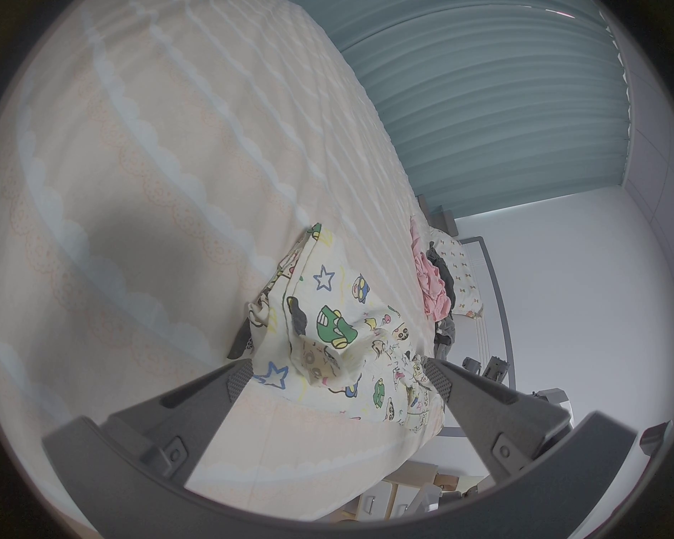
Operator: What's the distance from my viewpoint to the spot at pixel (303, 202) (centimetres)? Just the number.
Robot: 19.9
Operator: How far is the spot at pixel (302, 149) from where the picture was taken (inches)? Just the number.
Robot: 8.4
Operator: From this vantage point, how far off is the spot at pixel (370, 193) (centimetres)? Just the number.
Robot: 39.7
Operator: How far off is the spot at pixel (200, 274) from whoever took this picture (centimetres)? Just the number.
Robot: 10.1
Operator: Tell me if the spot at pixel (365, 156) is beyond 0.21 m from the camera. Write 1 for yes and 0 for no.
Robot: 1
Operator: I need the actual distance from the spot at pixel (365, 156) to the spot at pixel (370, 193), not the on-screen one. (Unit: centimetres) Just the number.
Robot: 12.3
